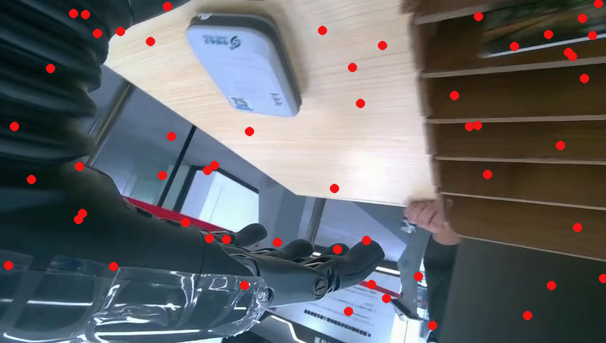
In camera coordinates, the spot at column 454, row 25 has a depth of 14.6 cm.
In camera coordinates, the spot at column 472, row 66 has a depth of 13.1 cm.
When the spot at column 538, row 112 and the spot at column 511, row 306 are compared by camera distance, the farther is the spot at column 511, row 306.
